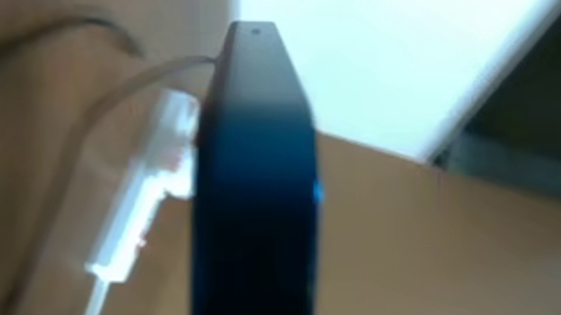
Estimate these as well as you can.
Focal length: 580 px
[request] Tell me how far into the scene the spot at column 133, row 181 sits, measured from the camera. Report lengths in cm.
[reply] 56.5 centimetres.
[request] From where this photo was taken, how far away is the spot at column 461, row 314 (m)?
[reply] 0.988 metres.
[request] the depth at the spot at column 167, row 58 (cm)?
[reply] 59.9 centimetres.
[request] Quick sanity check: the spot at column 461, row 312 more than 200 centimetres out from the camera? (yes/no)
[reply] No.
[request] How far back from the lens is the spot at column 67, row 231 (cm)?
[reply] 47.5 centimetres.
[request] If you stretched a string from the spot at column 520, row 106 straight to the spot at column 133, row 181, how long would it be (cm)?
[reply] 221.9 centimetres.
